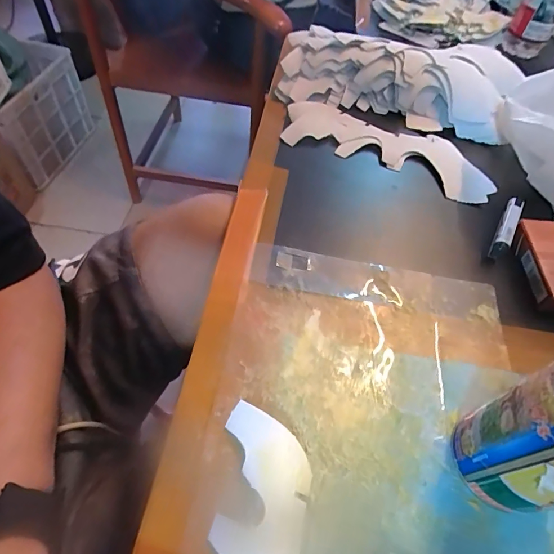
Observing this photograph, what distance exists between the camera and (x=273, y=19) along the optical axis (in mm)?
855

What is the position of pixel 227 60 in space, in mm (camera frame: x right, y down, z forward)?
(-134, -583, 1061)

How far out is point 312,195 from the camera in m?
0.445

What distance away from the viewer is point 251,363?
0.958 feet

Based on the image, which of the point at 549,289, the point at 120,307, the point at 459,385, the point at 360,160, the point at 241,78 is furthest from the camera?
the point at 241,78

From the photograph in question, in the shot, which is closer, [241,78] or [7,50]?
[241,78]

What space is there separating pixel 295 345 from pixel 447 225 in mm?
219

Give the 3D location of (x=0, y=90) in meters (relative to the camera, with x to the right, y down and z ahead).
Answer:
(-0.791, -0.534, 1.126)

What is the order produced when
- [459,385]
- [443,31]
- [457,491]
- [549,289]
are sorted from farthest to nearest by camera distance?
1. [443,31]
2. [549,289]
3. [459,385]
4. [457,491]

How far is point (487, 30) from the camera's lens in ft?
2.023

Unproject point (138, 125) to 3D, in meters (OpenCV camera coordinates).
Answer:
(-0.629, -0.688, 1.785)

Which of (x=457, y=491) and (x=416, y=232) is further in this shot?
(x=416, y=232)

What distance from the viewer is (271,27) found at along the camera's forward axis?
2.832ft

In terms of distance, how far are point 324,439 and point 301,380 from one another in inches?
1.67

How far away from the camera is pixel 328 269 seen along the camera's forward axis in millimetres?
353

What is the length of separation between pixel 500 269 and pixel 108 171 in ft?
5.634

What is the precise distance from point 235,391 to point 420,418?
13.3 cm

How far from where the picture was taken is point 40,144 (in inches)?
53.90

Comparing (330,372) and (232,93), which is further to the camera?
(232,93)

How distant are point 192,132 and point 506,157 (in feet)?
5.098

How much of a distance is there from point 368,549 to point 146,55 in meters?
1.357

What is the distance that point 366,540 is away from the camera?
233 mm

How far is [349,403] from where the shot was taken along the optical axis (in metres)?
0.280
